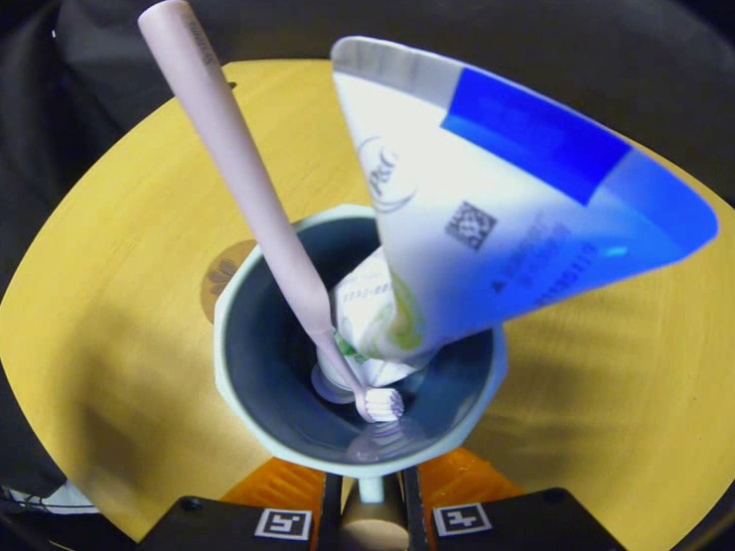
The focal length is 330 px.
Q1. If I'm looking through this camera, how far away is the spot at (179, 372)? Roughly is fine. Write numbers in words.
A1. nineteen centimetres

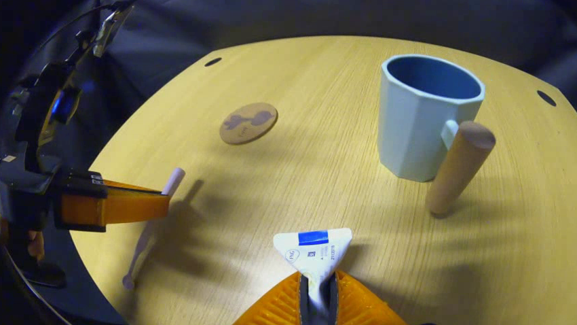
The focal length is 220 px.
Q2. If I'm looking through this camera, how far away is the light blue cup at (422, 115)? Roughly is fine. Write numbers in words.
A2. eleven centimetres

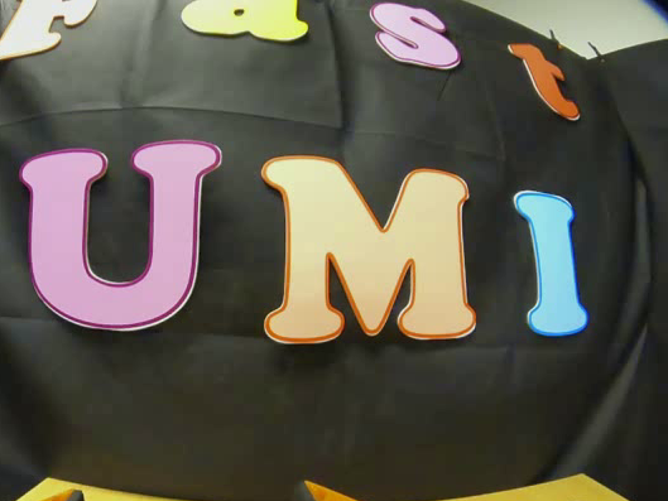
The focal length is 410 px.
Q3. If I'm looking through this camera, how far away is the spot at (49, 88)? Roughly is fine. Write numbers in words.
A3. fifty-eight centimetres

